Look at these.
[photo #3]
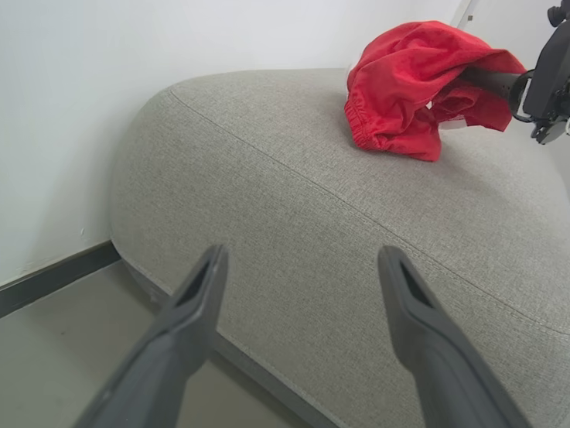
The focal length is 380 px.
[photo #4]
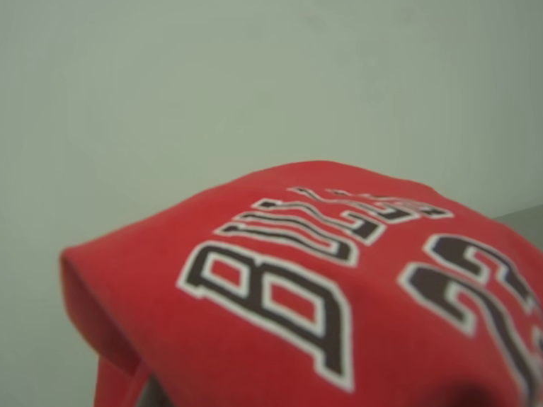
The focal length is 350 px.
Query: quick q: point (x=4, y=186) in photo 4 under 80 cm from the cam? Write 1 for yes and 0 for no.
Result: 1
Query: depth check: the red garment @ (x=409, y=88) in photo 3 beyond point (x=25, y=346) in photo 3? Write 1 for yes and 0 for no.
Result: 0
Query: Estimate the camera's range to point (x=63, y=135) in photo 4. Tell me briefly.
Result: The range from the camera to point (x=63, y=135) in photo 4 is 54.7 cm.
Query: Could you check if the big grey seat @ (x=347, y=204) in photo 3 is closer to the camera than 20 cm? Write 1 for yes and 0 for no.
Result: 0
